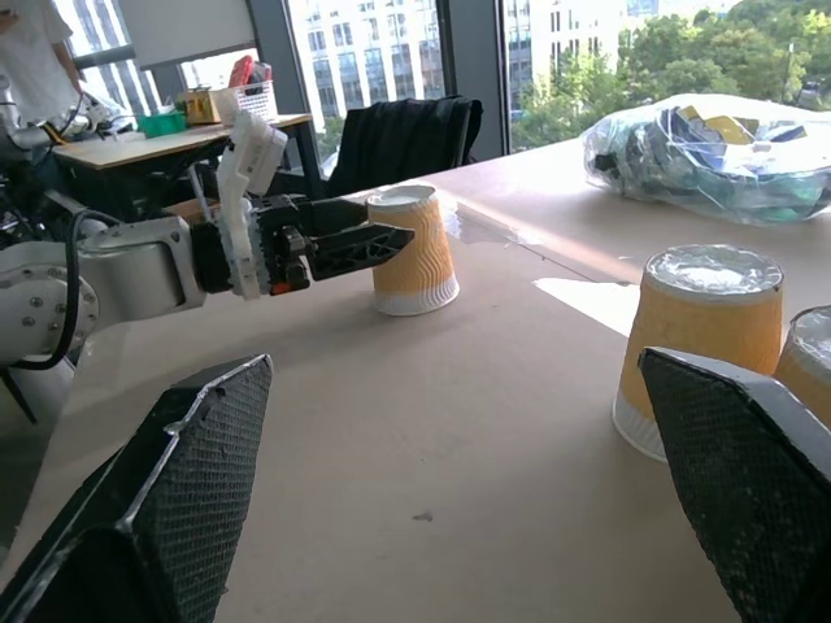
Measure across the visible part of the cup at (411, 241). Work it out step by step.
Physical span ~ 9.5 cm
Edges: (407, 186), (418, 313)
Span in the image = sqrt((418 - 407)**2 + (313 - 186)**2) = 127 px
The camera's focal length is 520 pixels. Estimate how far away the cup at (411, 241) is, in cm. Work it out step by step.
Distance = focal length * physical span / span in the image = 520 * 9.5 / 127 = 38.9 cm
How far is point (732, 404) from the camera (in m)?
0.073
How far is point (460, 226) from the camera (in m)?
0.548
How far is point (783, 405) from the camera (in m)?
0.069
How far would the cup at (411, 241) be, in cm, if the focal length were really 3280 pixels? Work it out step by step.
Distance = focal length * physical span / span in the image = 3280 * 9.5 / 127 = 245.4 cm
